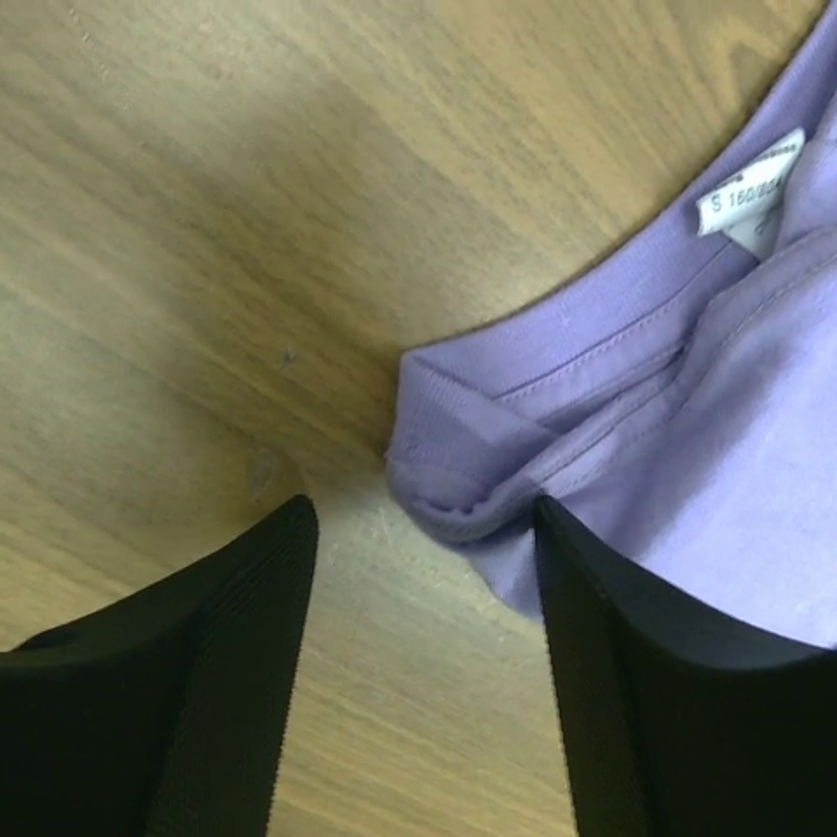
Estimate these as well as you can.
forward gripper travel left to the lavender cloth at (776, 431):
9 millimetres
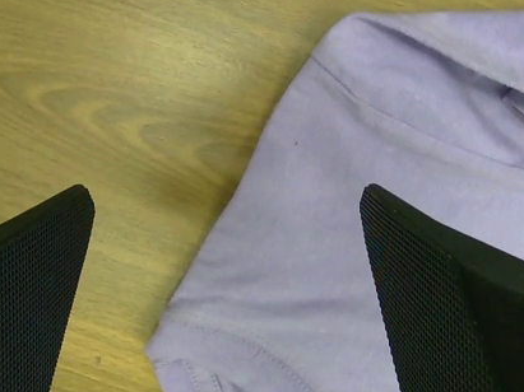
forward gripper travel left to the lavender cloth at (502, 121):
58 millimetres
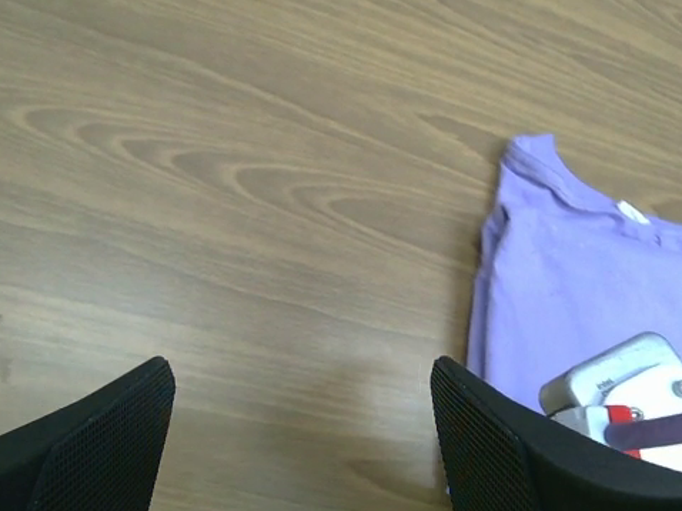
forward gripper travel left to the lavender cloth at (579, 276):
160 millimetres
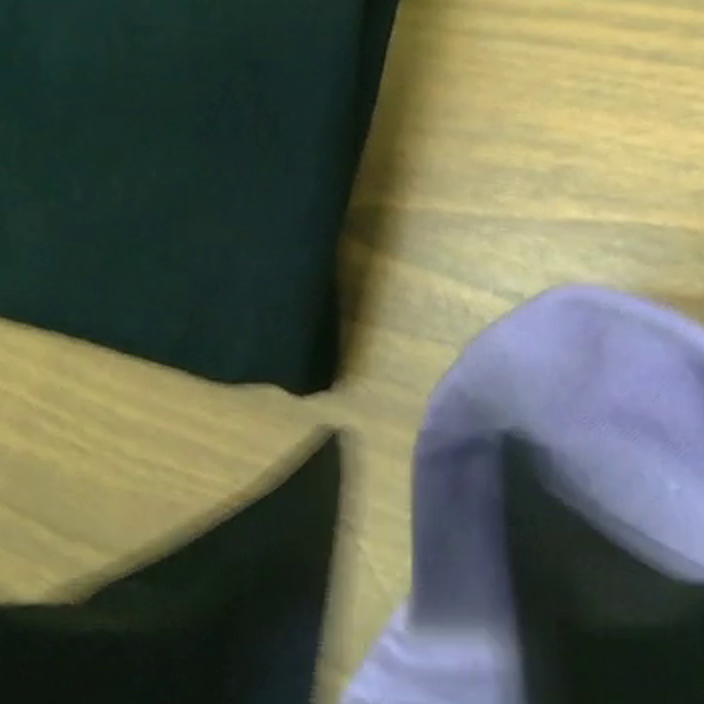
forward gripper travel left to the black t-shirt at (91, 73):
86 millimetres
